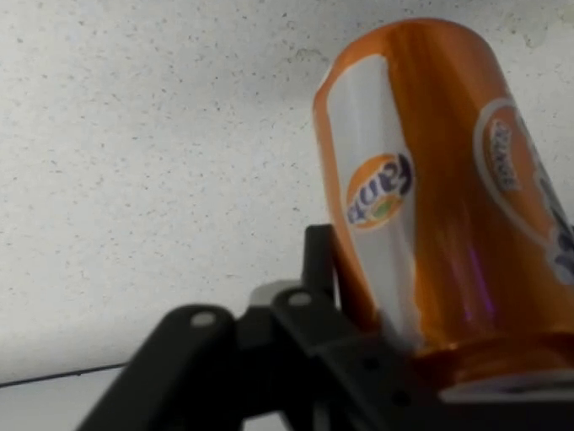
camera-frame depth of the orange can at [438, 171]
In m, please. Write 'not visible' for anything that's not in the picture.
0.137 meters.
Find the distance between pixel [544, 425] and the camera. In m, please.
0.088 meters.
